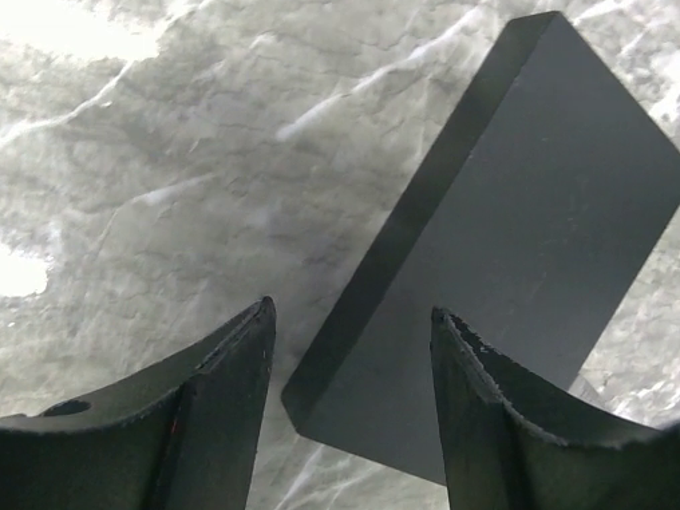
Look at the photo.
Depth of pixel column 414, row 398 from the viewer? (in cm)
About 18.0 cm
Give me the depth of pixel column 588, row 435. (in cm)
About 6.2 cm
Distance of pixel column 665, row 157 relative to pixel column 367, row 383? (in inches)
About 5.6 in
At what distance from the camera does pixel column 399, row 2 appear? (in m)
About 0.168 m
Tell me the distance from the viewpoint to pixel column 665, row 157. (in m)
About 0.194 m
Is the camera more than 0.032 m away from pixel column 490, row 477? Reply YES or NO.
YES
